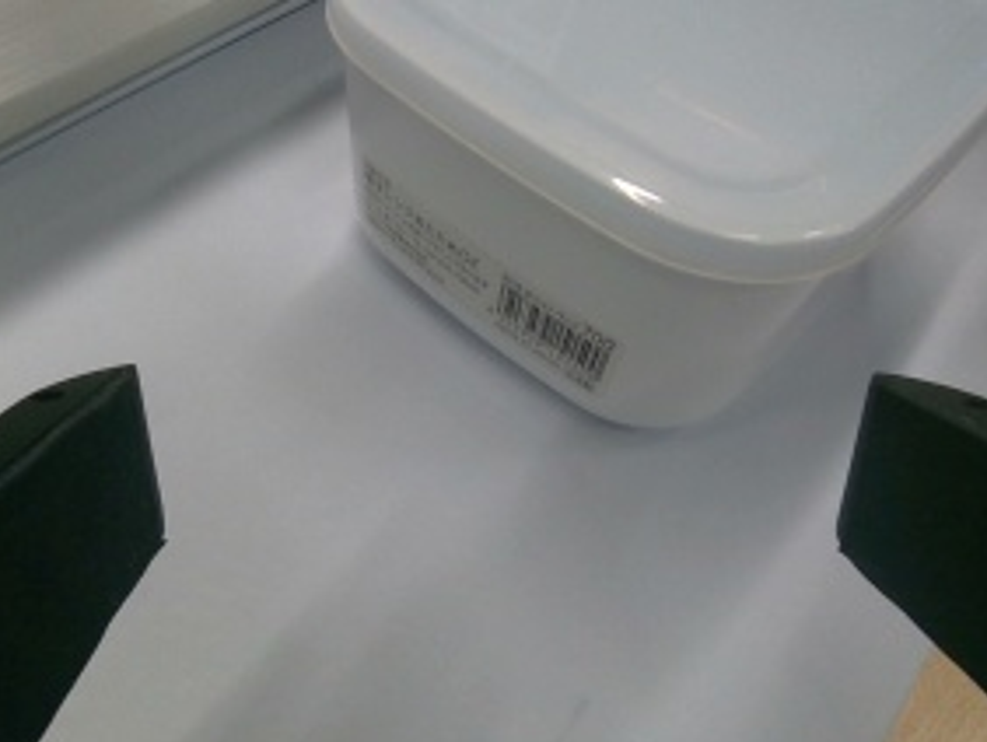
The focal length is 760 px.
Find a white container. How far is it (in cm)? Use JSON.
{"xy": [642, 159], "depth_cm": 11.7}
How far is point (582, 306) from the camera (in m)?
0.141
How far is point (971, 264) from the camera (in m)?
0.205
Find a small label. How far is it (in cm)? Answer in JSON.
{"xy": [554, 334], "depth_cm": 15.1}
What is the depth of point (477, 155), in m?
0.132
